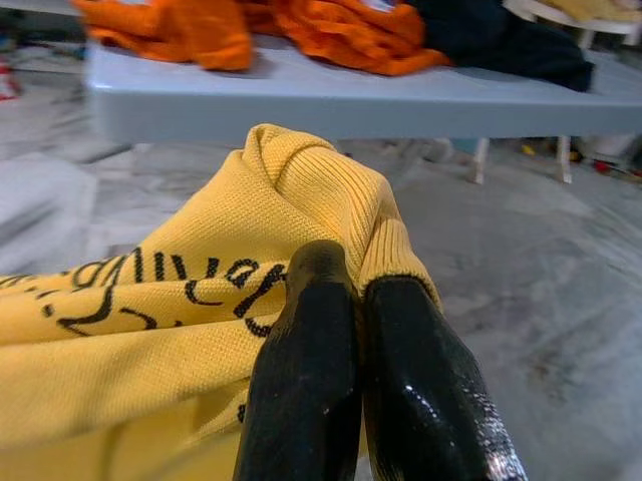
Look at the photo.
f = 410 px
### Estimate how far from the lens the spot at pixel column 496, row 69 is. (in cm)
~47.8 cm

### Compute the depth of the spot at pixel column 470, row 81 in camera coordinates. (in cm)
~42.4 cm

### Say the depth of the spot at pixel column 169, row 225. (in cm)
~11.2 cm

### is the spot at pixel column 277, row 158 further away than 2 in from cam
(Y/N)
Y

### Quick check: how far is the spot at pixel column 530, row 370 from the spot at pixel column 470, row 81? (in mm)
~910 mm

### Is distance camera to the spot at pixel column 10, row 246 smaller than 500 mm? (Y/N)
N

